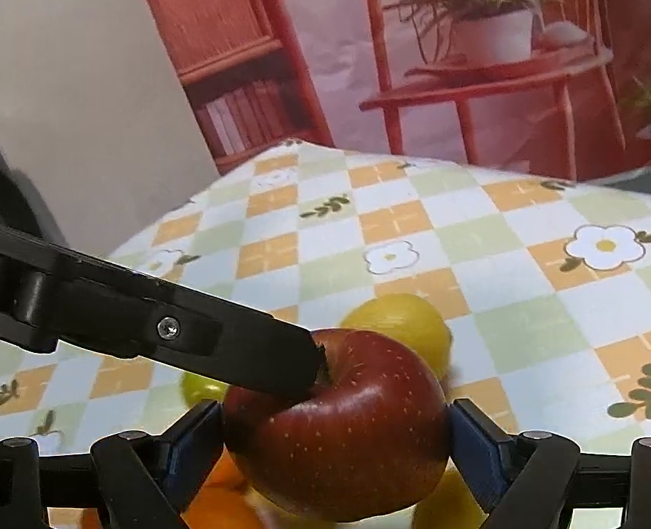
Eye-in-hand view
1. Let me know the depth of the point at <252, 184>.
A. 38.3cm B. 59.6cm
B
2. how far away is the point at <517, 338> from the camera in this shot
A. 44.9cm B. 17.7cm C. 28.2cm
C
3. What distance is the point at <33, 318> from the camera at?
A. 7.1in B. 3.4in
B
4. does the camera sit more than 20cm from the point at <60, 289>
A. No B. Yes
A
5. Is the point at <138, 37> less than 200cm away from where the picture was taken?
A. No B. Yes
B
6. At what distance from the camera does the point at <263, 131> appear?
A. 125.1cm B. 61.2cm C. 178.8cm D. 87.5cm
D
